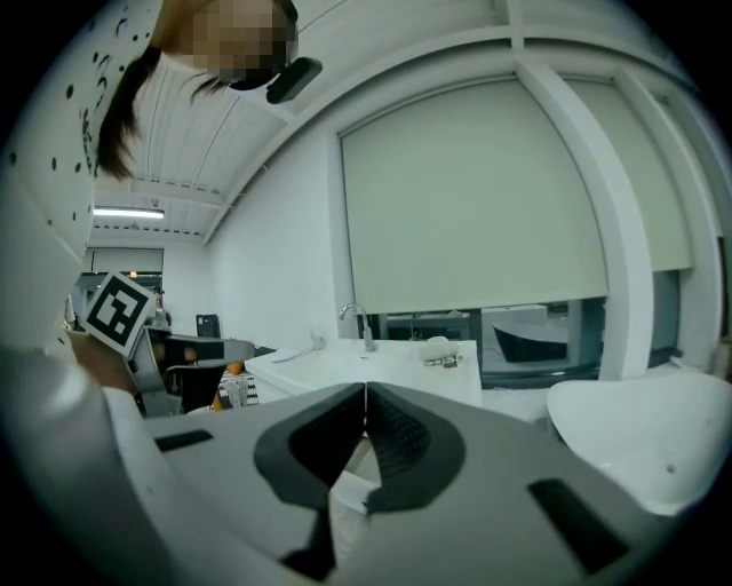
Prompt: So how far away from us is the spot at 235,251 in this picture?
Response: That's 1.993 metres.

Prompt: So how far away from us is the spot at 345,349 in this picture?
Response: That's 0.952 metres.

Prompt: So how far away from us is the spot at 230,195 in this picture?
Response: That's 1.844 metres.

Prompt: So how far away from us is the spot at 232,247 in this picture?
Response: That's 2.052 metres.

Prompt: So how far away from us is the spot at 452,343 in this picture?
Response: That's 0.621 metres.

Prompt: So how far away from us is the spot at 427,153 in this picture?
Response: That's 0.886 metres.

